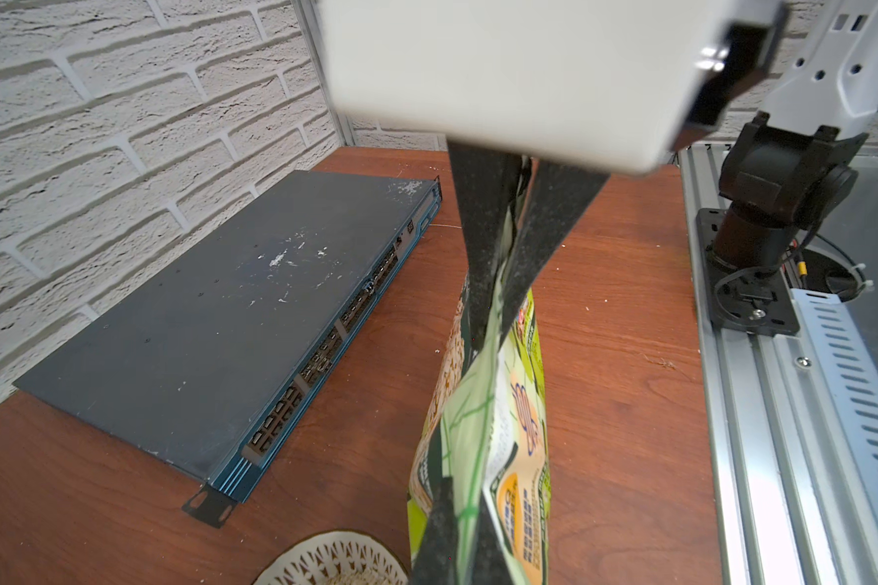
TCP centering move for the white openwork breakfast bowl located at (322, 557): Left 88 mm / down 145 mm.
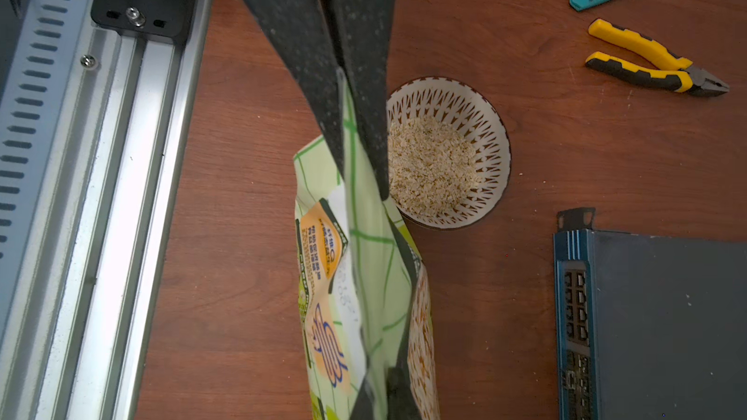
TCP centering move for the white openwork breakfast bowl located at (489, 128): Right 83 mm / up 27 mm.
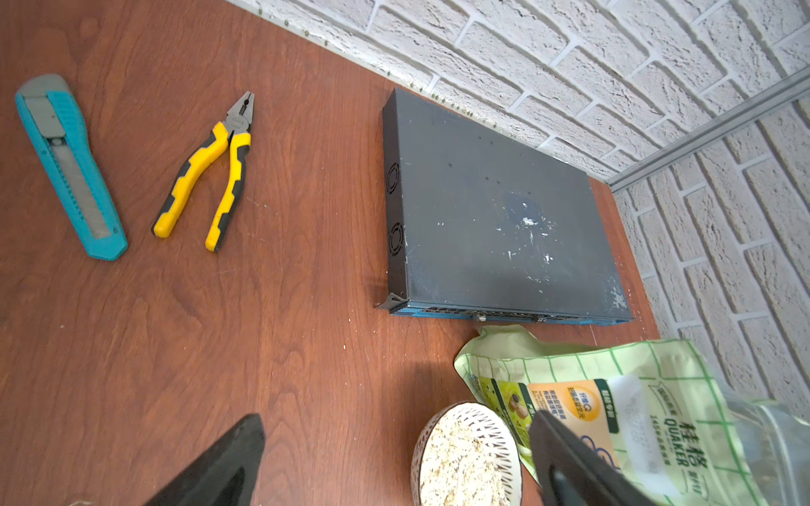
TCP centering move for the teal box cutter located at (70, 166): Left 263 mm / up 49 mm.
